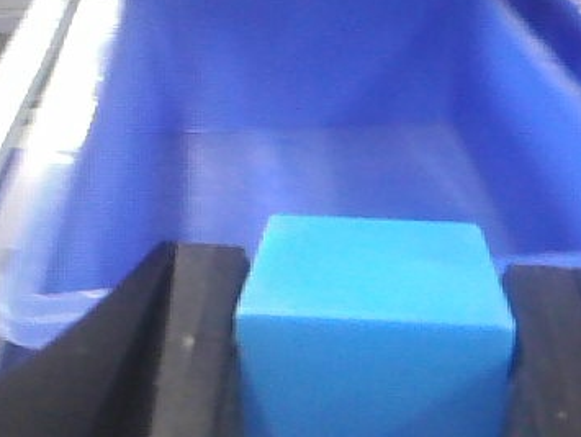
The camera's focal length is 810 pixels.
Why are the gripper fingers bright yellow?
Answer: They are not yellow; they are dark grey or black.
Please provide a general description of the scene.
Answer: A gripper with two dark fingers holds a light blue block in the foreground. Beyond it is an open, deep blue container that appears empty in the visible part. The image is somewhat blurry, and a bright, pale strip runs along the left side.
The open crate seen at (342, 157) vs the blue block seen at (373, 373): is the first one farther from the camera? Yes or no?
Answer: Yes
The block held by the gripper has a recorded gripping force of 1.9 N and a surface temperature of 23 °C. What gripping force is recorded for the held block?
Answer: 1.9 N.
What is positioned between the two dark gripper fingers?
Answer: A light blue block.
